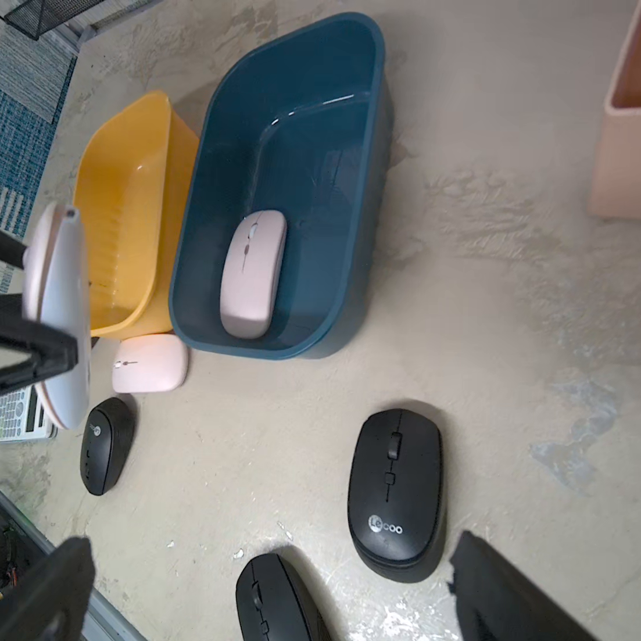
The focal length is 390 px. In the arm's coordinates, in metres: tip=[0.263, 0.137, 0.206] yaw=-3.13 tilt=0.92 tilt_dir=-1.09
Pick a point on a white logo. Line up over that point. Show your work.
White logo: pixel (379, 526)
Going straight down, the gripper lands at: (416, 521)
Offset right in the image ≈ -0.021 m
Offset up in the image ≈ -0.004 m
Image right, in the arm's axes = (cos(yaw), sin(yaw)) = (cos(-3.13), sin(-3.13)) = (-1.000, -0.012)
Image up, in the arm's axes = (-sin(yaw), cos(yaw)) = (0.012, -1.000)
Move = offset right × image right + offset up × image up = -0.021 × (-1.000, -0.012) + (-0.004) × (0.012, -1.000) = (0.021, 0.004) m
Target = tip + move = (0.263, 0.137) + (0.021, 0.004) = (0.284, 0.141) m
Length of the move = √(0.021² + 0.004²) = 0.021 m
Already lined up (within 0.02 m)? 0.021 ≥ 0.02, so no
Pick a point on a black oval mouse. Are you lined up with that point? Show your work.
Black oval mouse: pixel (108, 432)
Going straight down, the gripper lands at: (416, 521)
Offset right in the image ≈ -0.302 m
Offset up in the image ≈ 0.067 m
Image right, in the arm's axes = (cos(yaw), sin(yaw)) = (cos(-3.13), sin(-3.13)) = (-1.000, -0.012)
Image up, in the arm's axes = (-sin(yaw), cos(yaw)) = (0.012, -1.000)
Move = offset right × image right + offset up × image up = -0.302 × (-1.000, -0.012) + 0.067 × (0.012, -1.000) = (0.303, -0.063) m
Target = tip + move = (0.263, 0.137) + (0.303, -0.063) = (0.566, 0.074) m
Length of the move = √(0.303² + (-0.063)²) = 0.309 m
Lined up (within 0.02 m)? 0.309 ≥ 0.02, so no
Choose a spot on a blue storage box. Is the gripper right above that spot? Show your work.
Blue storage box: pixel (298, 126)
Going straight down, the gripper lands at: (416, 521)
Offset right in the image ≈ -0.077 m
Offset up in the image ≈ 0.327 m
Image right, in the arm's axes = (cos(yaw), sin(yaw)) = (cos(-3.13), sin(-3.13)) = (-1.000, -0.012)
Image up, in the arm's axes = (-sin(yaw), cos(yaw)) = (0.012, -1.000)
Move = offset right × image right + offset up × image up = -0.077 × (-1.000, -0.012) + 0.327 × (0.012, -1.000) = (0.081, -0.326) m
Target = tip + move = (0.263, 0.137) + (0.081, -0.326) = (0.344, -0.189) m
Length of the move = √(0.081² + (-0.326)²) = 0.336 m
Lined up (within 0.02 m)? 0.336 ≥ 0.02, so no
